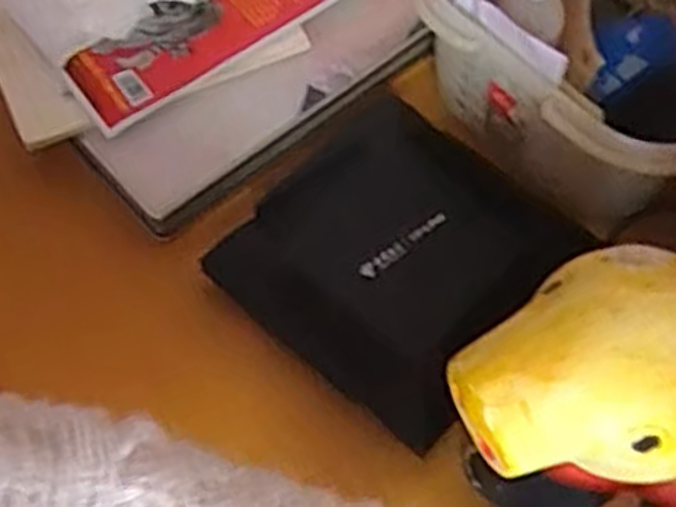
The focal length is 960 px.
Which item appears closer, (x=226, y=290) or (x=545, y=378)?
(x=545, y=378)

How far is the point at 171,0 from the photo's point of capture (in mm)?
646

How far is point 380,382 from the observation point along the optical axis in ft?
1.781

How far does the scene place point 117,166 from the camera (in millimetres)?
611

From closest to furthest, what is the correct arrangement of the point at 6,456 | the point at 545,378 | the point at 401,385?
1. the point at 6,456
2. the point at 545,378
3. the point at 401,385

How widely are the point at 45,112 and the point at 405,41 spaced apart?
246mm

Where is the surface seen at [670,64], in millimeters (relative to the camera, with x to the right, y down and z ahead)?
(199, -113, 577)

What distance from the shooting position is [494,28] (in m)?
0.559

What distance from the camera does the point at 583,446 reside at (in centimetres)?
35.5

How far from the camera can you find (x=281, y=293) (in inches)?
22.03

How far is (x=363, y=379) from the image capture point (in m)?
0.549

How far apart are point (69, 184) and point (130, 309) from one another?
9.3 centimetres

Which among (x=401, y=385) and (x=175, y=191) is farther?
(x=175, y=191)

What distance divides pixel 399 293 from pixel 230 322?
0.363 ft

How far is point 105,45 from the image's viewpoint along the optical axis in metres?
0.625

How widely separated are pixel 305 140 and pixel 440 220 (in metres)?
0.114

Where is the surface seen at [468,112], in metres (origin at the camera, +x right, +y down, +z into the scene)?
(0.088, -0.095, 0.649)

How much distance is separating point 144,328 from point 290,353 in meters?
0.119

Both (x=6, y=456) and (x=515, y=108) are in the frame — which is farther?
(x=515, y=108)

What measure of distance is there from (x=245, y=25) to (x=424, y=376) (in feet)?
0.898

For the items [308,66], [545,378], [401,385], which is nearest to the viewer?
[545,378]

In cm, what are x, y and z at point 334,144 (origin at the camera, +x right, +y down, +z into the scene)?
(-0.2, -7.1, 62.6)

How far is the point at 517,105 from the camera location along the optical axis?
58.6 cm
